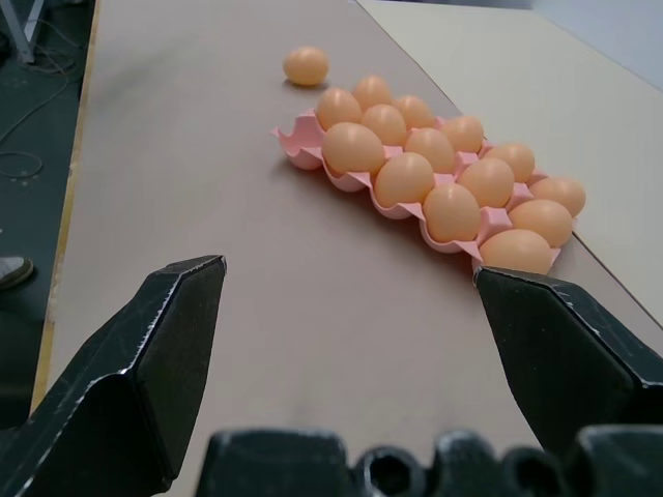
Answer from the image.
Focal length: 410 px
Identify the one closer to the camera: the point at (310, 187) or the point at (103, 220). point at (103, 220)
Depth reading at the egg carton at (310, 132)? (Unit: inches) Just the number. 13.7
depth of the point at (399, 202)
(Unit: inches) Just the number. 11.2
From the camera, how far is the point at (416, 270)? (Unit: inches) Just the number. 11.2
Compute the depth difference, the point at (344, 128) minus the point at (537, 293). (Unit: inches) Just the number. 8.9
